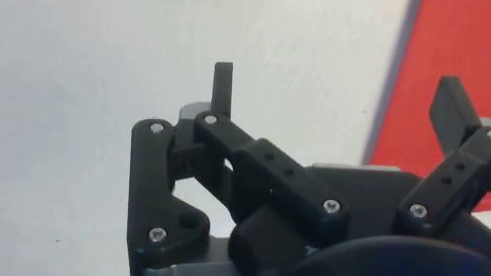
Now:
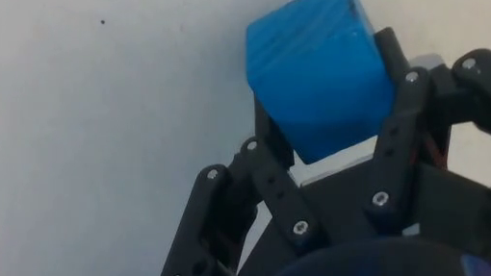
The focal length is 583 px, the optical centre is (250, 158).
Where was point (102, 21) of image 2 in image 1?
out of view
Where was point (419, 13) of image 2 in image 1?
out of view
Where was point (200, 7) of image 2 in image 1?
out of view
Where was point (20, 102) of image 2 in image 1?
out of view
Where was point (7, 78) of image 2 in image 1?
out of view
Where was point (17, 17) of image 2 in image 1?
out of view
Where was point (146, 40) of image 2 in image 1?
out of view
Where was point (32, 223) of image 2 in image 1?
out of view
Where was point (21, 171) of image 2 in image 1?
out of view
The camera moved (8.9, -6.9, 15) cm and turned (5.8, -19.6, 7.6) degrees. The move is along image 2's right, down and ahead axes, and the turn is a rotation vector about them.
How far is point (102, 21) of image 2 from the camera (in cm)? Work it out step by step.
Match in image 1: out of view, so can't triangulate
Depth ~ 32.4 cm
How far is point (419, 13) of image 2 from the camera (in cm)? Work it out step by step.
Match in image 1: out of view, so can't triangulate
Depth ~ 31.0 cm
